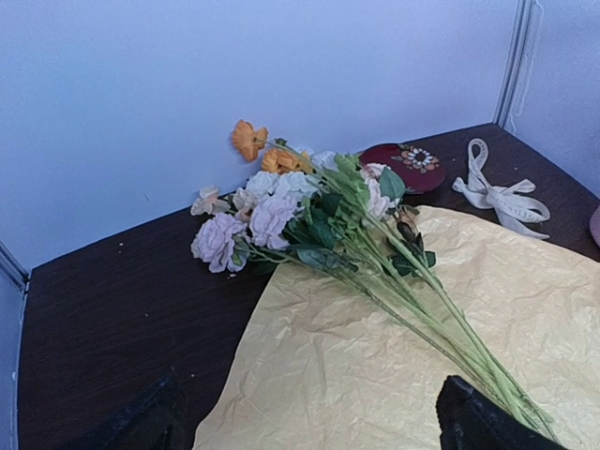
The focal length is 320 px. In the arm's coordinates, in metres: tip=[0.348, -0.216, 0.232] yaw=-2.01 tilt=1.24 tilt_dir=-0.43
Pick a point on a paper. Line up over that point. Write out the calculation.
Paper: pixel (328, 375)
Going straight down, the gripper lands: below the image
Offset right in the image ≈ 0.010 m
Offset up in the image ≈ 0.090 m
Image right, in the arm's axes = (cos(yaw), sin(yaw)) = (cos(-2.01), sin(-2.01)) = (-0.425, -0.905)
Image up, in the arm's axes = (-sin(yaw), cos(yaw)) = (0.905, -0.425)
Move = offset right · image right + offset up · image up = 0.010 · (-0.425, -0.905) + 0.090 · (0.905, -0.425) = (0.077, -0.047) m
Goal = tip + move = (0.348, -0.216) + (0.077, -0.047) = (0.425, -0.263) m
Distance to move = √(0.077² + (-0.047)²) = 0.090 m
Already lined up (within 0.02 m)? 0.090 ≥ 0.02, so no
